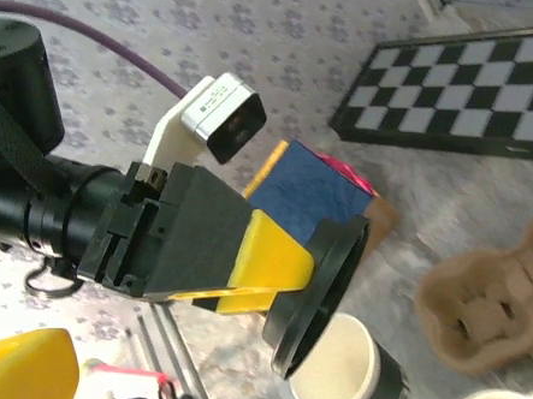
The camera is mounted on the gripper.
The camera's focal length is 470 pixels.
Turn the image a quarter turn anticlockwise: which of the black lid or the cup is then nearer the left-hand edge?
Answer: the black lid
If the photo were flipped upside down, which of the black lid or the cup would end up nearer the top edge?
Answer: the cup
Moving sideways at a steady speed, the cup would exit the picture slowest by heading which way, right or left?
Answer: left
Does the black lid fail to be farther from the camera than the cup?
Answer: yes
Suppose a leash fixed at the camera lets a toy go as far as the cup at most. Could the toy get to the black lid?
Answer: yes
